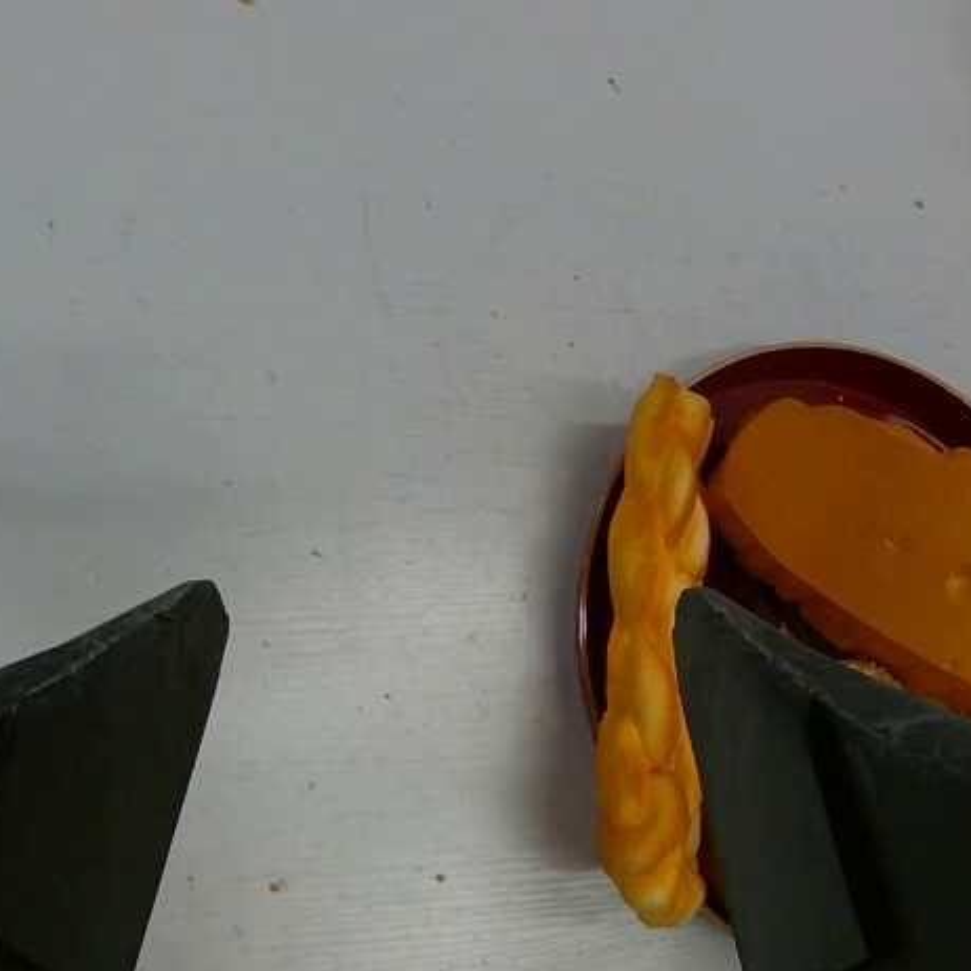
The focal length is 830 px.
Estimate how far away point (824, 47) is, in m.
0.51
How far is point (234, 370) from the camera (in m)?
0.36
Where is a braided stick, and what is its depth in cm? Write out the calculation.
Pixel: (654, 694)
Endpoints: (649, 925), (659, 375)
Span in pixels = √((659 − 649)² + (925 − 375)²) = 550 px
Physical span ≈ 21.7 cm
Depth = focal length × physical span / span in pixels = 830 × 21.7 / 550 = 32.7 cm
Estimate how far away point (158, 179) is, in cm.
37.2
